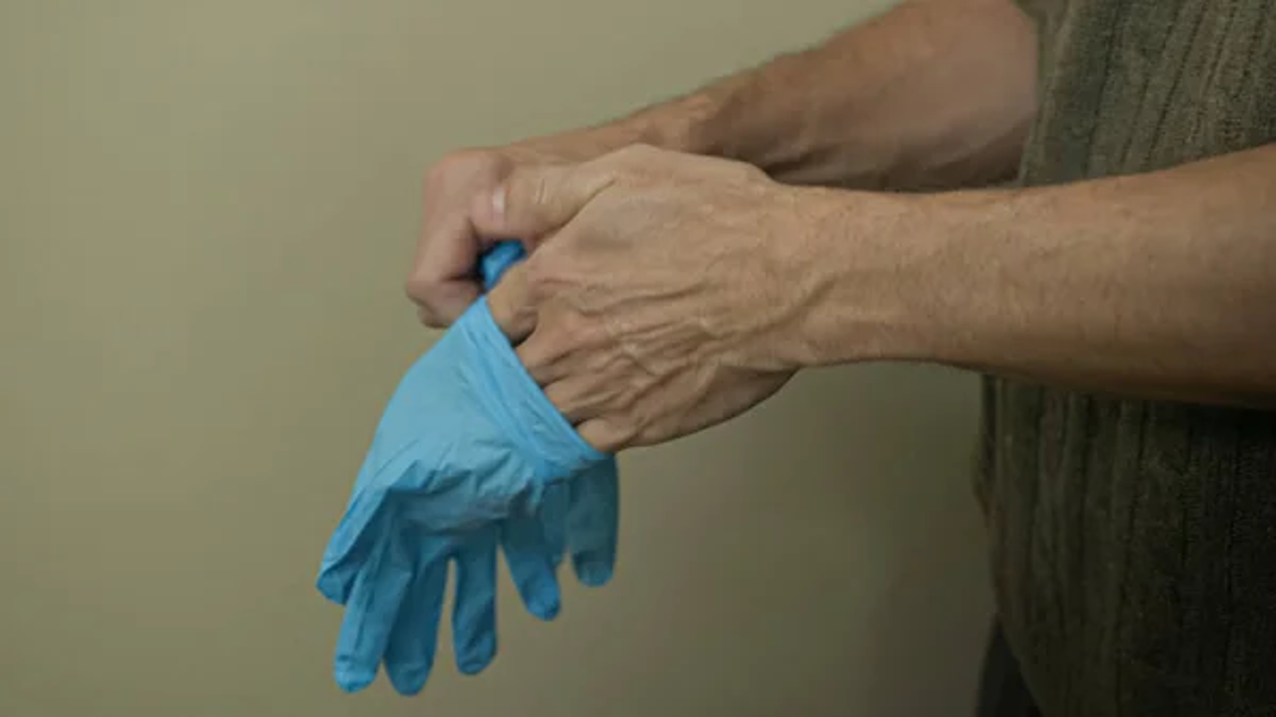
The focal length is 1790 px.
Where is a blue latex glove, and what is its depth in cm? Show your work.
Location: (464, 509)
Endpoints: (362, 688), (519, 249)
Size in the image = √((519 − 362)² + (688 − 249)²) = 466 px
Actual size ≈ 19.5 cm
Depth = focal length × actual size / size in the image = 1790 × 19.5 / 466 = 74.9 cm
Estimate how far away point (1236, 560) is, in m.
0.707
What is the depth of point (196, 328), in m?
0.951
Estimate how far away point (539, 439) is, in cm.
72.9
